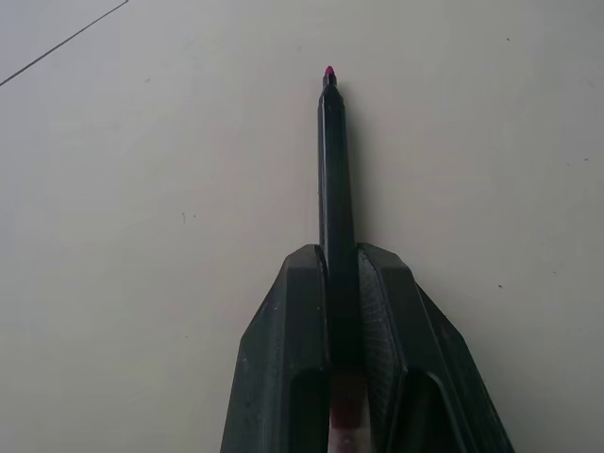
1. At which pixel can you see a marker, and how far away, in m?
(x=332, y=170), 0.106 meters
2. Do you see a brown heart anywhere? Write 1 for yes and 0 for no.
0
